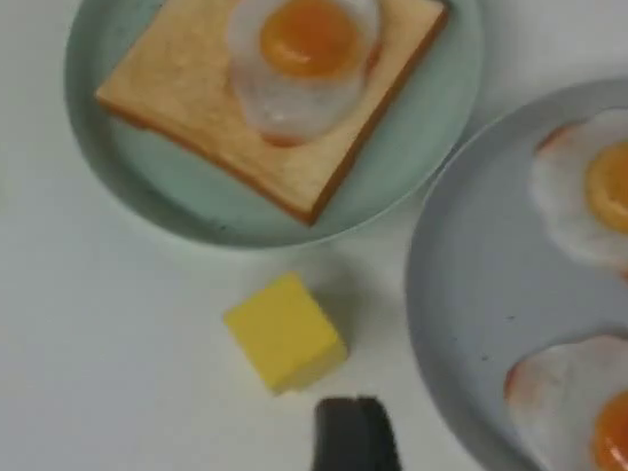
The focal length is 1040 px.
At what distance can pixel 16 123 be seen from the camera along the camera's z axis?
488 mm

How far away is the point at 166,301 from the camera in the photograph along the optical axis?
1.473 ft

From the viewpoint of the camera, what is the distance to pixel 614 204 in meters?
0.431

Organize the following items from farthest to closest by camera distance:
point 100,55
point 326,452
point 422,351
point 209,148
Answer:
point 100,55
point 209,148
point 422,351
point 326,452

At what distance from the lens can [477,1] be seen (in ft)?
1.513

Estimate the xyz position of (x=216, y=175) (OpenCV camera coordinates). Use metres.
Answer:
(-0.044, -0.027, 0.464)

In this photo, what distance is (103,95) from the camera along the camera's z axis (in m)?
0.465

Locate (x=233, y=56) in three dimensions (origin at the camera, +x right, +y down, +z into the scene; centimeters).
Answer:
(-3.6, -8.0, 46.3)

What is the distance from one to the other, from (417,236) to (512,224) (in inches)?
1.66

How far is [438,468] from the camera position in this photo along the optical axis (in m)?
0.414

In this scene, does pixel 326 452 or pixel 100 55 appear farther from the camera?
pixel 100 55

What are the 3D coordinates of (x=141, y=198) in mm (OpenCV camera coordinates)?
(-77, -16, 457)

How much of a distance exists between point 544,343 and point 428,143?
0.320 ft

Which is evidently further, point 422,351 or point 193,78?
point 193,78

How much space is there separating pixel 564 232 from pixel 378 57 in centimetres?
10.7

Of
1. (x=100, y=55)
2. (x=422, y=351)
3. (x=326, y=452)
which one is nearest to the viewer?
(x=326, y=452)

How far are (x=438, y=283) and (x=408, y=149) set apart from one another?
0.063m

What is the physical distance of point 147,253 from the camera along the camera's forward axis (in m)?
0.457

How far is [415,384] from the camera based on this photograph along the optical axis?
42.6 cm

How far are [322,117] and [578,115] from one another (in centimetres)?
10.5

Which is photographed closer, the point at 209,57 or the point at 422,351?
the point at 422,351

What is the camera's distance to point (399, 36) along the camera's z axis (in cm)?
45.7

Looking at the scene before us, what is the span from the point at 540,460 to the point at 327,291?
10.6 cm
